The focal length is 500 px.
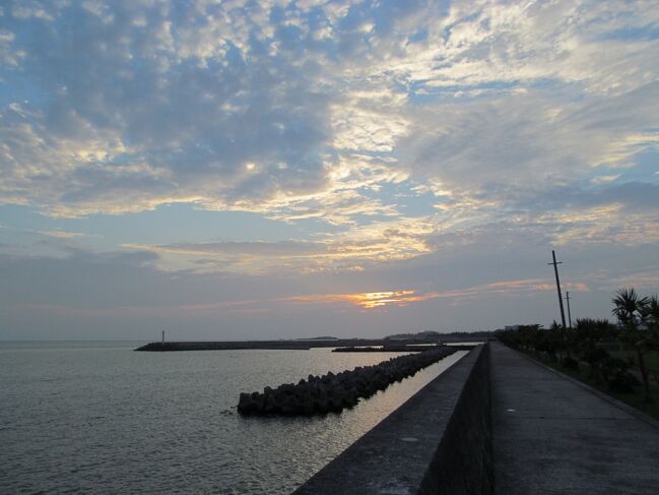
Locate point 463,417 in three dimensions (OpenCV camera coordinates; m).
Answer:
(1.67, 2.12, 6.28)

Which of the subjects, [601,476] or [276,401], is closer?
[601,476]

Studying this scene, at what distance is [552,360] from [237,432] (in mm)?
20817

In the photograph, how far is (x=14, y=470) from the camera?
11.2 meters

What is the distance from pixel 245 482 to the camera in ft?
31.9

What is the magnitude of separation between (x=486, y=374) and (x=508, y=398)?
155 inches

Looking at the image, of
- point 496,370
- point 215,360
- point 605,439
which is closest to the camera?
point 605,439

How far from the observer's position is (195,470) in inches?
422

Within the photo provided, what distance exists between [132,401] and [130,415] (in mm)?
4003

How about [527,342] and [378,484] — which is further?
[527,342]

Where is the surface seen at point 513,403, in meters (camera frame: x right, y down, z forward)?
(4.73, 4.01, 12.98)

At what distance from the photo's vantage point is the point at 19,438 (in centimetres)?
1482

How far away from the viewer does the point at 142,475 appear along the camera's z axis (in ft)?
34.5

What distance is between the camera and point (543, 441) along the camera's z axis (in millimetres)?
8509

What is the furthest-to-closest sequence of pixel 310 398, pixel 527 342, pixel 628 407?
pixel 527 342 > pixel 310 398 > pixel 628 407

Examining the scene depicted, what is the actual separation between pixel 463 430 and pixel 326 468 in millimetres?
2722

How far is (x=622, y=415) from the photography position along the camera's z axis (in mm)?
10631

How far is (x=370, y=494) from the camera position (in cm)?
298

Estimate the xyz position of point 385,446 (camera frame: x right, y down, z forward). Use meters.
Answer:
(0.47, 1.67, 4.23)

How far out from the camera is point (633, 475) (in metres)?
6.36

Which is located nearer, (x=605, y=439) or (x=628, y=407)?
(x=605, y=439)

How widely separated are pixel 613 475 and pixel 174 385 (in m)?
26.8

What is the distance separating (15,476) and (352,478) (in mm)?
10656
